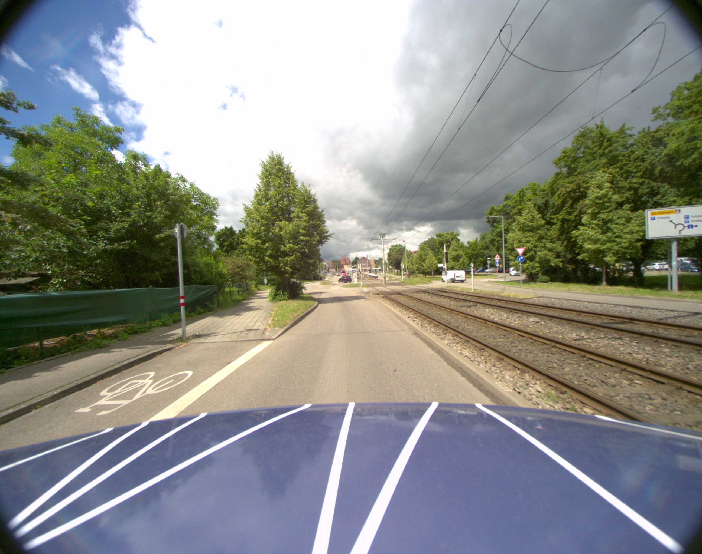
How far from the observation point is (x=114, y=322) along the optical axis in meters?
6.17

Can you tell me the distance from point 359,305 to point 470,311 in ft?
19.4

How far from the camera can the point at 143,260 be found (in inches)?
398

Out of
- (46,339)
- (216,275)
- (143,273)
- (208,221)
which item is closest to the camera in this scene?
(46,339)

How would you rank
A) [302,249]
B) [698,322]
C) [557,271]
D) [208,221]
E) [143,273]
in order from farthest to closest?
[557,271], [208,221], [302,249], [143,273], [698,322]

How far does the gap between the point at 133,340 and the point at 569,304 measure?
15.7m

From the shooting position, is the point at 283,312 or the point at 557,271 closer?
the point at 283,312

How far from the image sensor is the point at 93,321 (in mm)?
5654

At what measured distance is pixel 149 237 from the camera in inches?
381

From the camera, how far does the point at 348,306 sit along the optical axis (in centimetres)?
1364

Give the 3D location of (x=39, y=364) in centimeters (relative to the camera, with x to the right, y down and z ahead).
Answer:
(-589, 160, 464)

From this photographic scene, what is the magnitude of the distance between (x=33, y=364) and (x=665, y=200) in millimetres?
31835

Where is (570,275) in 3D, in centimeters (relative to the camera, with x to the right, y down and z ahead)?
(2728, -57, 3081)

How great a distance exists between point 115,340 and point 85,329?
981 millimetres

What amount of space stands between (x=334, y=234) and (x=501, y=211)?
29474mm

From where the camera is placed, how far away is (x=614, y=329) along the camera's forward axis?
6.81 m

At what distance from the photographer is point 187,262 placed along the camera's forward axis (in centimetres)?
1085

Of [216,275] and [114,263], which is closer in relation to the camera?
[114,263]

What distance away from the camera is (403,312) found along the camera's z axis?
11.1 meters

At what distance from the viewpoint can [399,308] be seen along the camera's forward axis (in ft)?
41.5

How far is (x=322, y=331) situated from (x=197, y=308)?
6.52 m

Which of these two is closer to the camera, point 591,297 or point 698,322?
point 698,322

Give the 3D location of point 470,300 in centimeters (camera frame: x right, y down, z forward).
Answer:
(719, 125, 1505)
